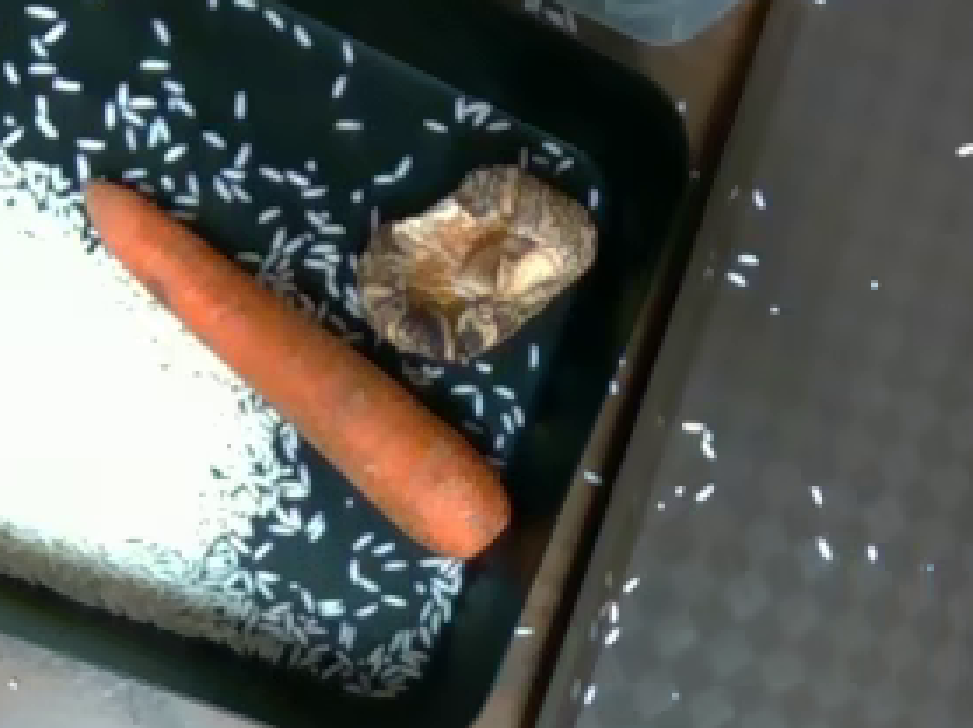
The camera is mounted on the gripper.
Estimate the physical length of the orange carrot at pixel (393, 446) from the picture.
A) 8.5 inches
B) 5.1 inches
B
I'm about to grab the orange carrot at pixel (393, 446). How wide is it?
0.9 inches.
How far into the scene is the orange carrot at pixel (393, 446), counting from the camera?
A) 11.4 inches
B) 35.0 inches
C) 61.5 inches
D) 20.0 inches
A
